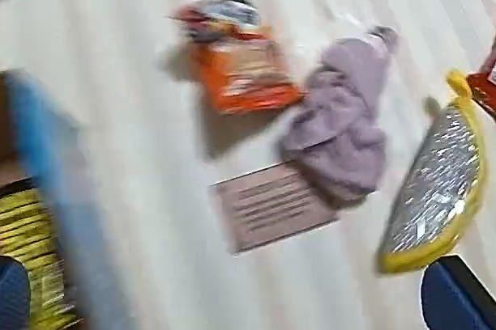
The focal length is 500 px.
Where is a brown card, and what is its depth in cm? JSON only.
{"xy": [273, 210], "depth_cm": 32.7}
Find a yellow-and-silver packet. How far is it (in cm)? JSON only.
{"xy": [439, 194], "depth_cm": 30.1}
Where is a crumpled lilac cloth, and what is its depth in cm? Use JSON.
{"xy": [342, 117], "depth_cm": 29.8}
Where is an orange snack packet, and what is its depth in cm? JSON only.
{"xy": [241, 61], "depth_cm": 30.5}
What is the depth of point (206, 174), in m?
0.33
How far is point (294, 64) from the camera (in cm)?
35.1
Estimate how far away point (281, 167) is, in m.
0.33
